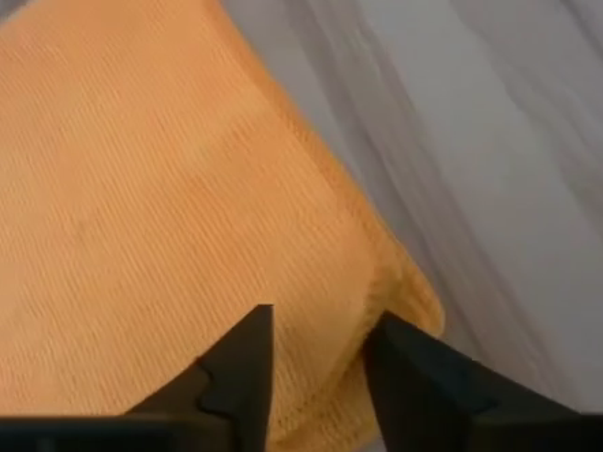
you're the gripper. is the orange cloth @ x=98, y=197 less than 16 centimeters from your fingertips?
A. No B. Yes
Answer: B
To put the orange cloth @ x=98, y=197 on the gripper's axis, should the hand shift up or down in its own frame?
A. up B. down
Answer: A
